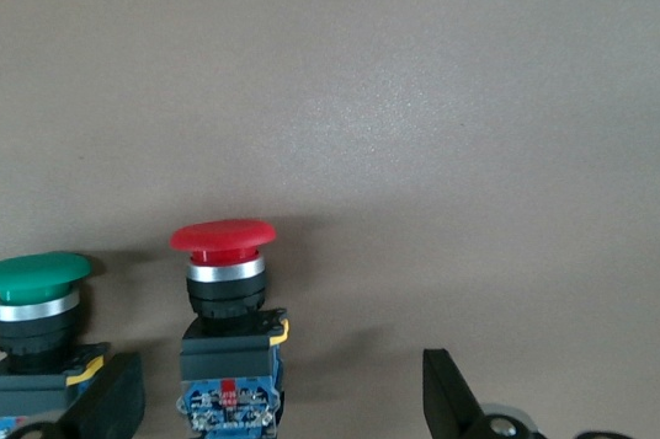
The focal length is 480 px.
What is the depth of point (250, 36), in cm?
19.7
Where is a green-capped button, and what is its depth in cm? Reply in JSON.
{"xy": [31, 279], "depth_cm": 17.2}
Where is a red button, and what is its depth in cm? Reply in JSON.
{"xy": [225, 242], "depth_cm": 17.3}
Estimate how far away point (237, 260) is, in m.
0.177
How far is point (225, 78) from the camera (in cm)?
19.7
